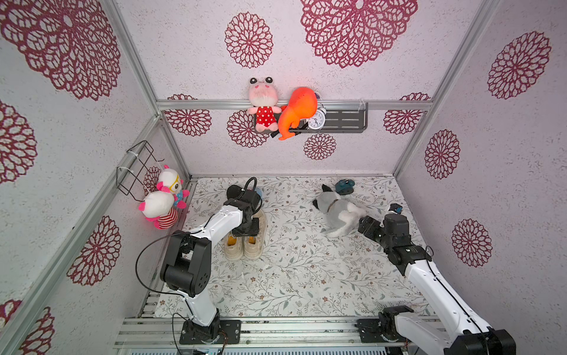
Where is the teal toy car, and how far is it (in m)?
(343, 186), 1.104 m
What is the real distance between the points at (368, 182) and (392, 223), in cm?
62.3
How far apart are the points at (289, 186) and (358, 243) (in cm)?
45.7
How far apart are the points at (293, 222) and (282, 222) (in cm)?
5.1
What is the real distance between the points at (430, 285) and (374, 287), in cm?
38.9
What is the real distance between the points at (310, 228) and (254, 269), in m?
0.315
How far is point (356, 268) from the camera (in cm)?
90.4
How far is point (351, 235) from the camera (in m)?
1.005
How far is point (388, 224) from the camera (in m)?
0.646
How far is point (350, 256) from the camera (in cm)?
94.0
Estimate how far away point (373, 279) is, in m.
0.877
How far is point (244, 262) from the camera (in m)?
0.920
